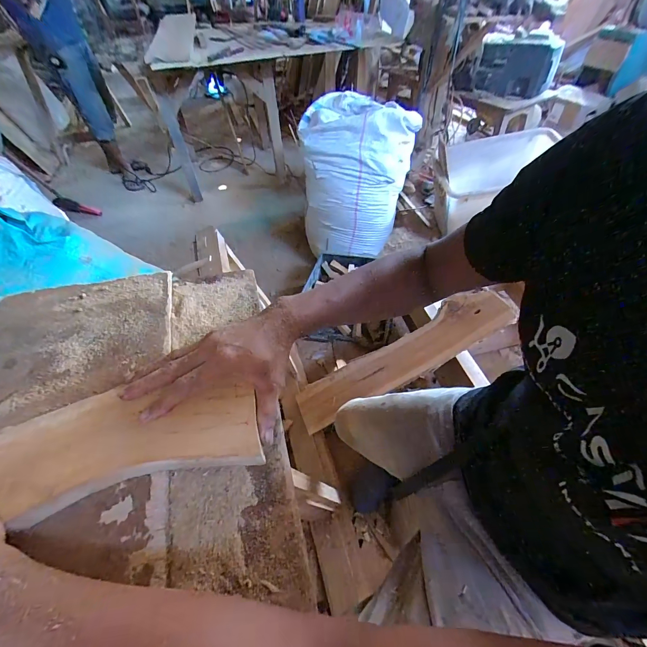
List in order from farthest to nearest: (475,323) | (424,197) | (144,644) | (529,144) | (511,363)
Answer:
(424,197) > (529,144) > (511,363) > (475,323) > (144,644)

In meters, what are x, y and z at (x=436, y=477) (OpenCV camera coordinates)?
(0.187, 0.255, 0.521)

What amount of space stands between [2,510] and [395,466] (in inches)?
21.46

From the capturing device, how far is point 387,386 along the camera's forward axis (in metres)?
1.007

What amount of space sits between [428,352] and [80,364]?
34.84 inches

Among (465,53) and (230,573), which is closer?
(230,573)

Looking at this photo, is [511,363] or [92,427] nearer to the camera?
[92,427]

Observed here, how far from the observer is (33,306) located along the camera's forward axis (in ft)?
1.478

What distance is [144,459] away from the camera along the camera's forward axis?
0.295 meters

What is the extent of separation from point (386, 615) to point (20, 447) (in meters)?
0.497

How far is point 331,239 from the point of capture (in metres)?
1.485

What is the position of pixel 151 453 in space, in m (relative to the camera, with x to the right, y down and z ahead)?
(-0.163, 0.122, 0.297)

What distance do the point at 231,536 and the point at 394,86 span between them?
2689 millimetres

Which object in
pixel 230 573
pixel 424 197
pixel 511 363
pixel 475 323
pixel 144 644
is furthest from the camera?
pixel 424 197

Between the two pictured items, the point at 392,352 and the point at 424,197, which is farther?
the point at 424,197

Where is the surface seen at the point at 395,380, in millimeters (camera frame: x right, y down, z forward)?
(230, 183, 1005)

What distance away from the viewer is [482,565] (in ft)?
1.439

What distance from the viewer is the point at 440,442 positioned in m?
0.553

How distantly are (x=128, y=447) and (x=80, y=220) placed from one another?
2.189m

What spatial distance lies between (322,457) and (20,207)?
1365 millimetres

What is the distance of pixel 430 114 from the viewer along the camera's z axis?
1651 mm

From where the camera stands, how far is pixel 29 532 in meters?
0.276

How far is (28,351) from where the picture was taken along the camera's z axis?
40.3 centimetres
